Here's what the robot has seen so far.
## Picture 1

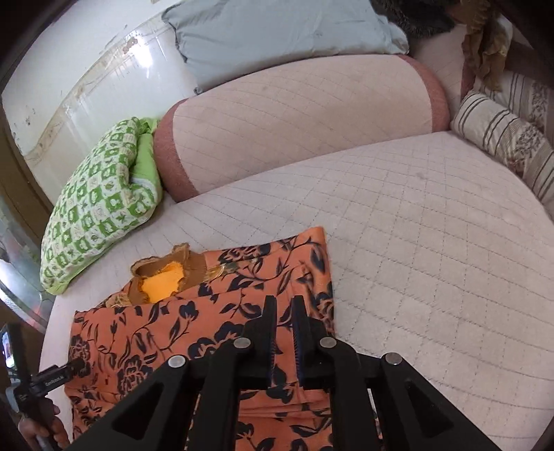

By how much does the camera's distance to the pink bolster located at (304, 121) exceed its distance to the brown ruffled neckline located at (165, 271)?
11.4 cm.
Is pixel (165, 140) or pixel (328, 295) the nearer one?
Pixel (328, 295).
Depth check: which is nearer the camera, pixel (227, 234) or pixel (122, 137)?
Pixel (227, 234).
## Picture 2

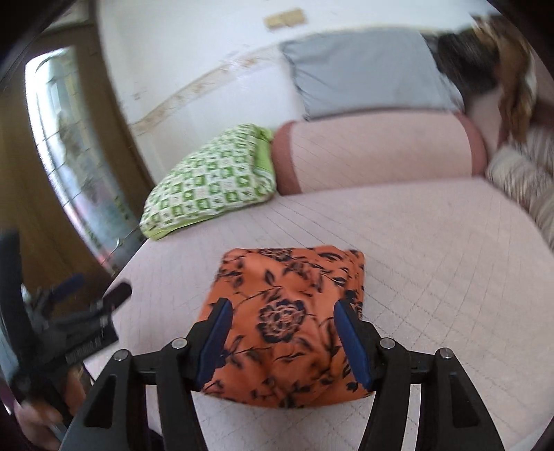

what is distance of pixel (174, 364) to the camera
6.2 cm.
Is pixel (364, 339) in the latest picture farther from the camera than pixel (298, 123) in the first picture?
Nope.
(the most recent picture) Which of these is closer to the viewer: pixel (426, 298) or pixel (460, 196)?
Pixel (426, 298).
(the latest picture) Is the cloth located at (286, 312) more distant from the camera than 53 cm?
Nope.
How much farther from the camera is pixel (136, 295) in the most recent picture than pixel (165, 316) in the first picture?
26.4 cm.
